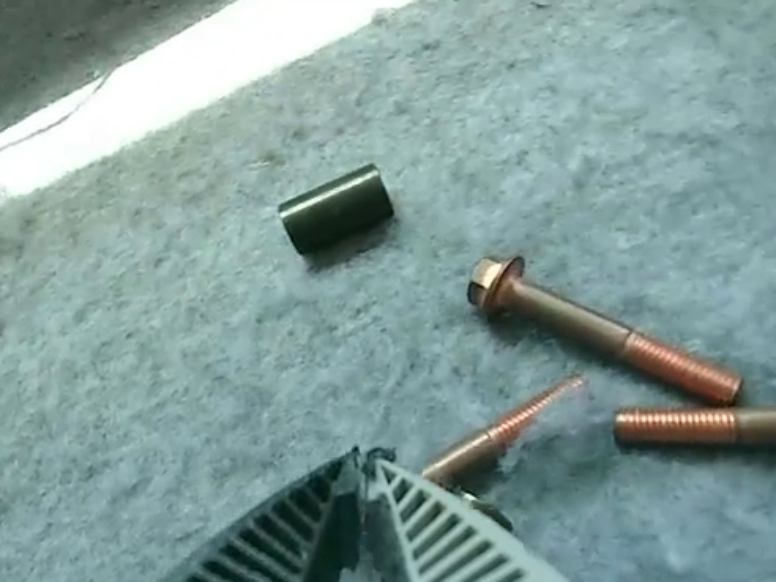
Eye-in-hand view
Query: The gripper is over the copper bolt at (497, 287) and must go to the dark cylinder at (350, 204). Which way across the image should it move, right or left?
A: right
B: left
Result: B
Query: If the image were mirrored left-to-right, which side would the dark cylinder at (350, 204) be on relative to the copper bolt at (497, 287), right or left?
A: left
B: right
Result: B
